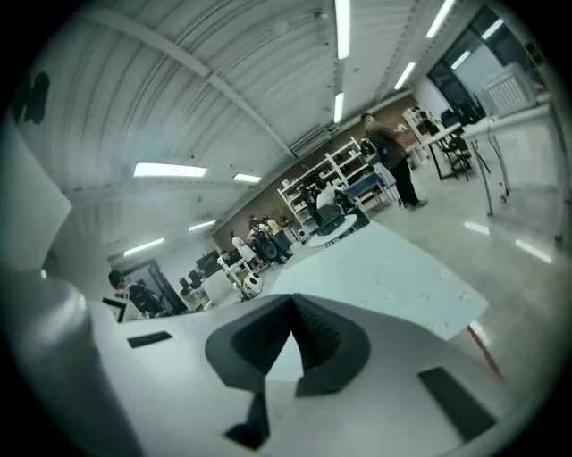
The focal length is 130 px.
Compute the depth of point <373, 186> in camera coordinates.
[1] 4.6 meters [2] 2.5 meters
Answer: [2] 2.5 meters
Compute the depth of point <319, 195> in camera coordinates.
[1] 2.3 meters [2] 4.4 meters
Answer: [1] 2.3 meters
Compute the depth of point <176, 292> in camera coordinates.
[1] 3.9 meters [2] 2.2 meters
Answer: [1] 3.9 meters
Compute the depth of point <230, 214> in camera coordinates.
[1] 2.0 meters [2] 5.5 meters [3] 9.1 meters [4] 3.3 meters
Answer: [2] 5.5 meters
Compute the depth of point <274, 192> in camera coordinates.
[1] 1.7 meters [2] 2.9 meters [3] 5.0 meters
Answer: [3] 5.0 meters
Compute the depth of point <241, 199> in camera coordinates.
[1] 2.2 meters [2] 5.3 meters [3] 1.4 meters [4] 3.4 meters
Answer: [2] 5.3 meters
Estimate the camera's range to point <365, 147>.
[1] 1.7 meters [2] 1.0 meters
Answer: [1] 1.7 meters
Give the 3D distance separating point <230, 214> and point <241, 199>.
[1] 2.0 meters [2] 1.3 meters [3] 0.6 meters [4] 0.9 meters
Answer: [4] 0.9 meters
